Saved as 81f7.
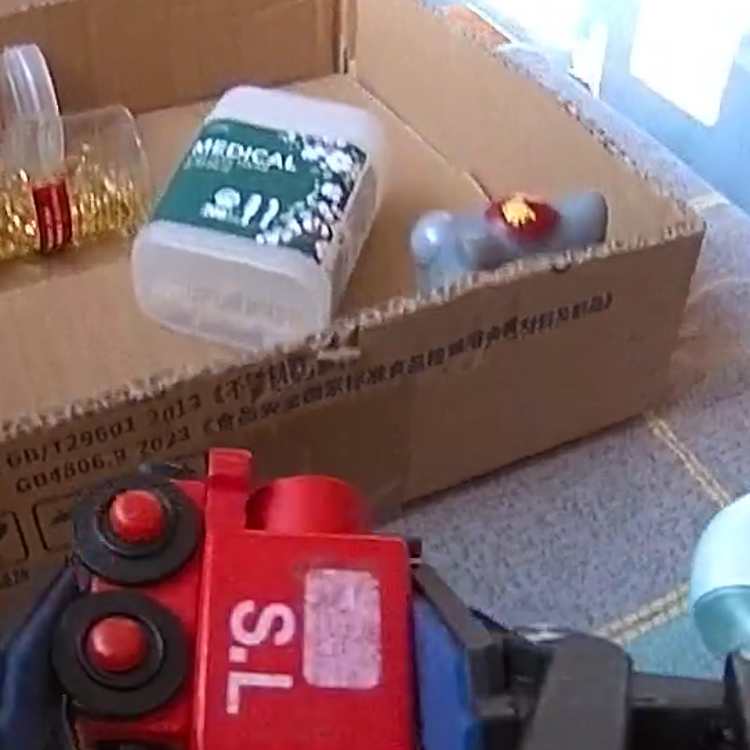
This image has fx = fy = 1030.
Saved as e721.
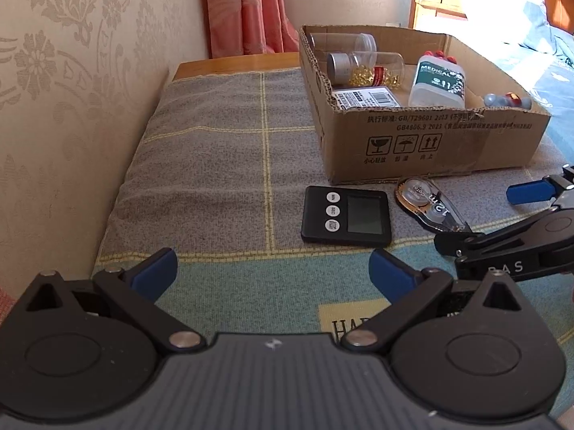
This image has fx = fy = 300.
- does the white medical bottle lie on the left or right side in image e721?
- Right.
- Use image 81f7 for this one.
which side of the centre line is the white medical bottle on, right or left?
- Left.
